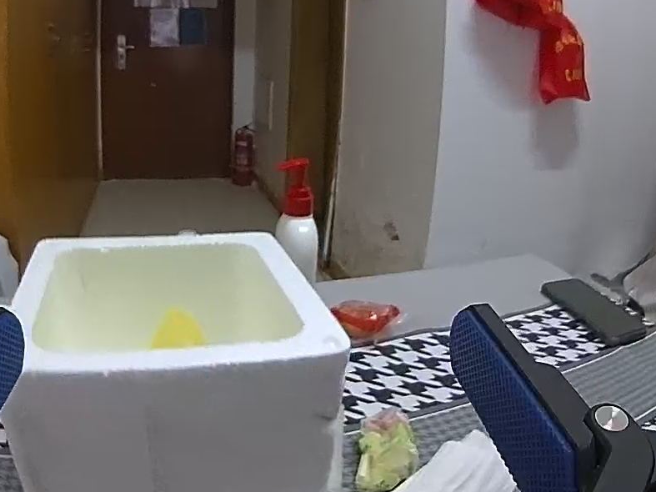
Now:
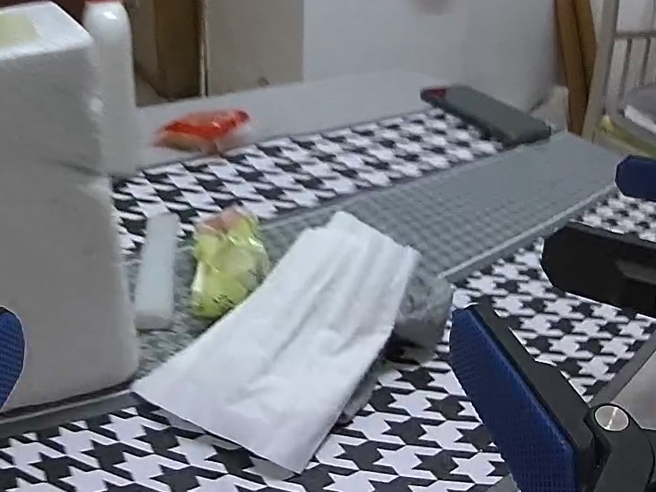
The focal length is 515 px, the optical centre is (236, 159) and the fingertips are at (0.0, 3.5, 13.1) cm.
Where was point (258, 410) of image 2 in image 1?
out of view
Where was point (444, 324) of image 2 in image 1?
out of view
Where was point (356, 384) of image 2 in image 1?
out of view
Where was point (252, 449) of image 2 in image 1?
out of view
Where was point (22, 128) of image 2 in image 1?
[295, 397]
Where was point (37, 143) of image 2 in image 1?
[303, 405]
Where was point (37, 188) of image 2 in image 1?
[291, 430]
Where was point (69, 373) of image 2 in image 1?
out of view
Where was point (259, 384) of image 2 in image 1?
out of view
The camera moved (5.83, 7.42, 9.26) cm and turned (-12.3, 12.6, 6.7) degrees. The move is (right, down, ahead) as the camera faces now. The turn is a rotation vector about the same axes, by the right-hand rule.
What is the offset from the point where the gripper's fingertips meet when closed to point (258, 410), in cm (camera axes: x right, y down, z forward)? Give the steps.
Match in image 1: out of view, so can't triangulate
Estimated depth ≈ 19.4 cm
Right of the camera ≈ 0.9 cm
Down from the camera ≈ 10.3 cm
From the fingertips = (right, down, depth) - fingertips = (0.9, 10.3, 19.4) - (0.0, 3.5, 13.1) = (0.9, 6.8, 6.3) cm
If I closed now, would that point be between the fingertips? no
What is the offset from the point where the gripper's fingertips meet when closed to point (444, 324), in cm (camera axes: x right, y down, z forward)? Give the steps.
Match in image 1: out of view, so can't triangulate
Estimated depth ≈ 23.4 cm
Right of the camera ≈ 10.5 cm
Down from the camera ≈ 8.3 cm
From the fingertips = (right, down, depth) - fingertips = (10.5, 8.3, 23.4) - (0.0, 3.5, 13.1) = (10.5, 4.8, 10.3) cm
If I closed now, would that point be between the fingertips? no
